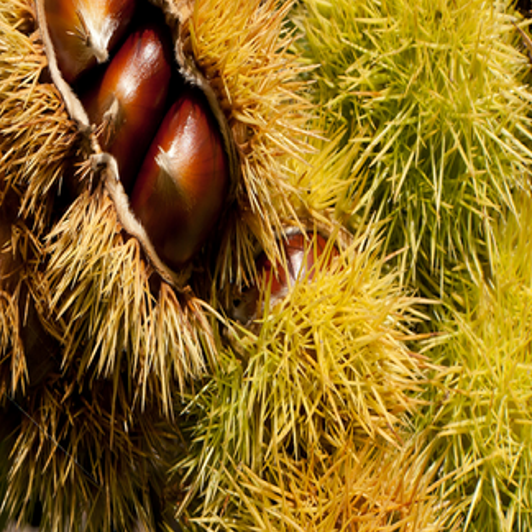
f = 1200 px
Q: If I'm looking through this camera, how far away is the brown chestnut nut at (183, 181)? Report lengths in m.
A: 0.187
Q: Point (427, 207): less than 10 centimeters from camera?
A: Nope.
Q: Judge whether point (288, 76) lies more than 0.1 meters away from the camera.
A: Yep.
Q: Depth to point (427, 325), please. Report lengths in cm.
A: 20.6
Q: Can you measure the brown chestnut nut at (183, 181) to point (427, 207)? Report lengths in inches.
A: 1.7
